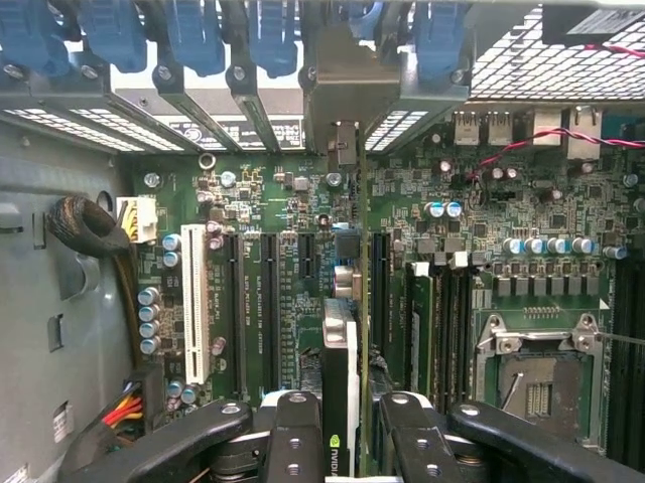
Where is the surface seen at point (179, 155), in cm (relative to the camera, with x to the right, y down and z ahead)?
(-7.7, -5.0, 21.6)

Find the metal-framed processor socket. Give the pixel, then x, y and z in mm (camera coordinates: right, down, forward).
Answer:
(534,377), at (125, 77, 231)

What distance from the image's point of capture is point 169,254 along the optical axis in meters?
0.213

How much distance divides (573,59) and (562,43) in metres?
0.051

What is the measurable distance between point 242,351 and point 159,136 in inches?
4.81

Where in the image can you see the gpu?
[340, 373]

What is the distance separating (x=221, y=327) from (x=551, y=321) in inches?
7.53

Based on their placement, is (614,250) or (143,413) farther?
(614,250)

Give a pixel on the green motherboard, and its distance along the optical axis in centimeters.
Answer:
(283,201), 22.0 centimeters

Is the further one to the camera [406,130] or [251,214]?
[251,214]

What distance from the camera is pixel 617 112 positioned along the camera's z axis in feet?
0.646

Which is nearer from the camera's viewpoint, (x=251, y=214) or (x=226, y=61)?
(x=226, y=61)

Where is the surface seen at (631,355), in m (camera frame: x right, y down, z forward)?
(0.183, 0.065, 0.232)

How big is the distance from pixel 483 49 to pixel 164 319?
199 mm

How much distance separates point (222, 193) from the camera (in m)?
0.219

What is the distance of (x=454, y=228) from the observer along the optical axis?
224 millimetres

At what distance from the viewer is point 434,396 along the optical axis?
228mm

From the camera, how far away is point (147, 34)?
10.4 centimetres

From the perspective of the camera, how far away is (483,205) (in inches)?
8.77

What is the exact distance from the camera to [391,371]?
227mm
